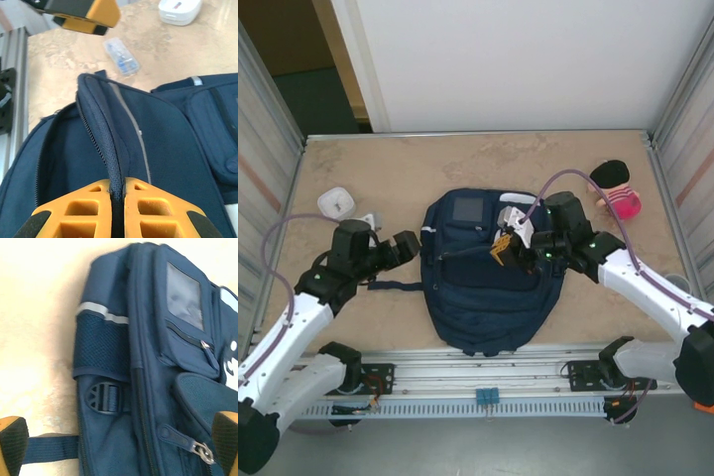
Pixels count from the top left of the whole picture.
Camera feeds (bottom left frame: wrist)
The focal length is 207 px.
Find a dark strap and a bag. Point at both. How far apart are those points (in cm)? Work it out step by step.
Dark strap: pixel (49, 448), depth ≈ 21.6 cm
Bag: pixel (160, 354), depth ≈ 21.6 cm
Offset in the image plane ≈ 15.3 cm
Depth offset = 21.6 - 21.6 = 0.0 cm
Total distance = sqrt(offset in the image plane^2 + depth offset^2) = sqrt(15.3^2 + 0.0^2) = 15.3 cm
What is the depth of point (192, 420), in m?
0.18
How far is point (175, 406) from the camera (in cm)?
19.5
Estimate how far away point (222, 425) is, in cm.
8.6
